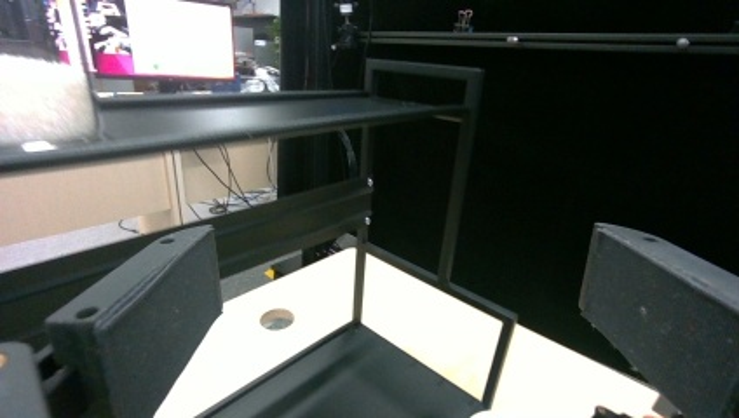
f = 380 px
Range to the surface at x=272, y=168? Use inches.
about 76 in
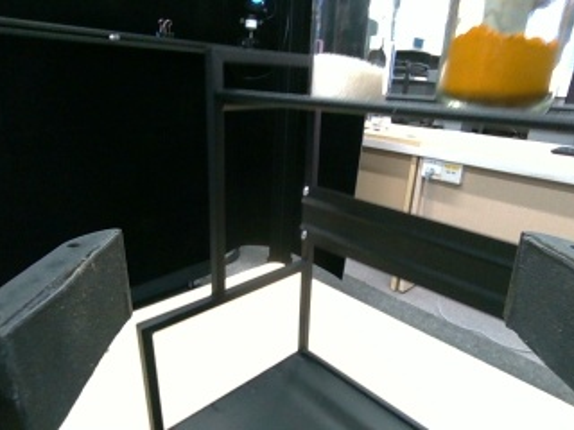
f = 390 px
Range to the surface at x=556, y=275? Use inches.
about 3 in
